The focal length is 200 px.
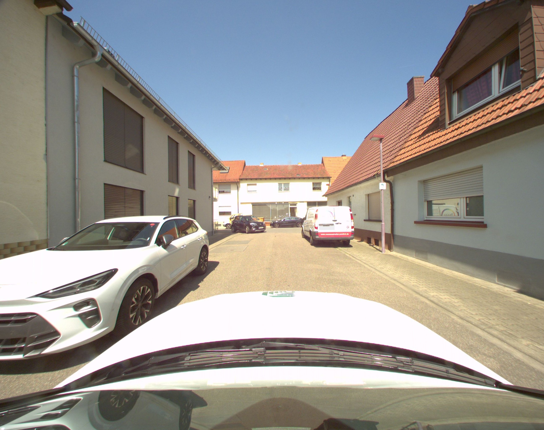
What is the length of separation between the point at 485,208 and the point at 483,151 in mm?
1256

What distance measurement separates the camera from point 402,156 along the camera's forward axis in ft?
24.4

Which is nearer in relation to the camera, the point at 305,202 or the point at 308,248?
the point at 308,248

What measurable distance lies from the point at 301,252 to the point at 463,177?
210 inches

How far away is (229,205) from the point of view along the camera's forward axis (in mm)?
28161

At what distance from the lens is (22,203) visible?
4084mm

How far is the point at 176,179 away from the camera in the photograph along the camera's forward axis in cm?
1070

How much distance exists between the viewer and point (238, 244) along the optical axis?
11.0m

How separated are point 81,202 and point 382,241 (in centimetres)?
1044

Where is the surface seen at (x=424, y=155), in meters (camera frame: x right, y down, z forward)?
(4.27, -1.64, 5.83)

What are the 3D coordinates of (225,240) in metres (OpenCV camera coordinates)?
(-3.19, 1.65, 13.00)

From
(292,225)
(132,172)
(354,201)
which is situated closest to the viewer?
(132,172)

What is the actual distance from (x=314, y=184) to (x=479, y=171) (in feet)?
78.9

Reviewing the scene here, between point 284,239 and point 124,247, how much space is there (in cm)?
963

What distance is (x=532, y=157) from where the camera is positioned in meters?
3.67

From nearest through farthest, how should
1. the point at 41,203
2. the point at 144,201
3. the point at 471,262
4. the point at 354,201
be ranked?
the point at 41,203
the point at 471,262
the point at 144,201
the point at 354,201

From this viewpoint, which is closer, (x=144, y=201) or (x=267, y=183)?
(x=144, y=201)

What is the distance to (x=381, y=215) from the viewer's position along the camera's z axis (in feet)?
29.5

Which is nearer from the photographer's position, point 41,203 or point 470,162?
point 41,203

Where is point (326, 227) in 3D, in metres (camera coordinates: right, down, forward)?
(2.30, 0.59, 9.25)

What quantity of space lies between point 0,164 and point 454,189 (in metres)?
10.1

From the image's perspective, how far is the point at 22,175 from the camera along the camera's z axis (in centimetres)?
412

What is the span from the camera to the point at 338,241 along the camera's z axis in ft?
30.6
